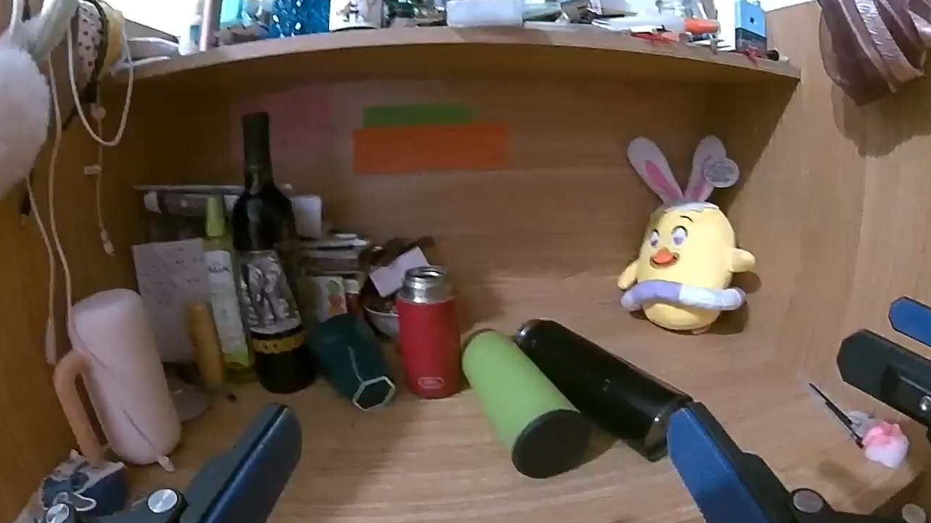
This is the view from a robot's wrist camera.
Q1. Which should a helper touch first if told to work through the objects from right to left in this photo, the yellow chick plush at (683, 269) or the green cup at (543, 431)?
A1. the yellow chick plush

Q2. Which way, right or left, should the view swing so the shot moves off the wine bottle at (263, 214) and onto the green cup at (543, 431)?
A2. right

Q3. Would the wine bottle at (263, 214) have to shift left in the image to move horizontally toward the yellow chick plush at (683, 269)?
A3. no

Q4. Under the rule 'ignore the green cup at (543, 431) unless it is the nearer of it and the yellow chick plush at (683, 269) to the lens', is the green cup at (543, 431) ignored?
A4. no

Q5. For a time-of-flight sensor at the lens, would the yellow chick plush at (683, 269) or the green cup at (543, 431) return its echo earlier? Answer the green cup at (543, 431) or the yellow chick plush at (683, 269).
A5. the green cup

